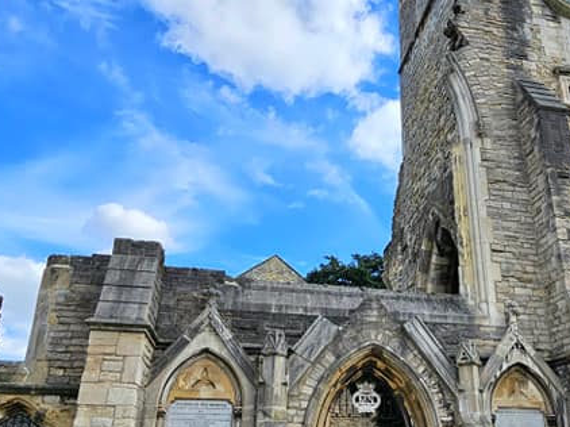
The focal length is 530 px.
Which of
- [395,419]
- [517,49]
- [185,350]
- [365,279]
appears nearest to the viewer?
[185,350]

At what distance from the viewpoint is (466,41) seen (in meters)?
12.8

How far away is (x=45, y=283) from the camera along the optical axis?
928cm

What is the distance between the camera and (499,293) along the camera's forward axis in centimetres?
966

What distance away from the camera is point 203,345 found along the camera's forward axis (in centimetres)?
827

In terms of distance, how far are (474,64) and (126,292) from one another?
9.40m

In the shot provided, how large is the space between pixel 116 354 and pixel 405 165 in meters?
11.6

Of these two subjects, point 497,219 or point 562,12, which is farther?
point 562,12

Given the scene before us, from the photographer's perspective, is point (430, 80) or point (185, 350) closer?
point (185, 350)

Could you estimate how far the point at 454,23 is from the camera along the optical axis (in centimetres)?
1299

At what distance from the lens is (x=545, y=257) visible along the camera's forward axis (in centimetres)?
981

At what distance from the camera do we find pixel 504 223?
10353mm

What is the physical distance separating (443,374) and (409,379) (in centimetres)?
56

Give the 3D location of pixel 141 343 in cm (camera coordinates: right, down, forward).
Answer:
(-195, 187, 767)

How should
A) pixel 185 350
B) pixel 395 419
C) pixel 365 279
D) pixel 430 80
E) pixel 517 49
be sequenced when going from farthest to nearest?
pixel 365 279
pixel 430 80
pixel 517 49
pixel 395 419
pixel 185 350

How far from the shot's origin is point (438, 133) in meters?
14.0

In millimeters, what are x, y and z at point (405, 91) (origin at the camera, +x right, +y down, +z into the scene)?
(4410, -4236, 18515)

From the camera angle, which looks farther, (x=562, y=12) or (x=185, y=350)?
(x=562, y=12)

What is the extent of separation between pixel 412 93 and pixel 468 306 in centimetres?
984

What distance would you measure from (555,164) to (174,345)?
8.08m

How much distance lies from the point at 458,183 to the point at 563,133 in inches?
95.0

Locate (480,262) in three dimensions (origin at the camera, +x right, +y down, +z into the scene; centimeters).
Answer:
(392, 99, 999)

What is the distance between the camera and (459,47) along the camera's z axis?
12.8m
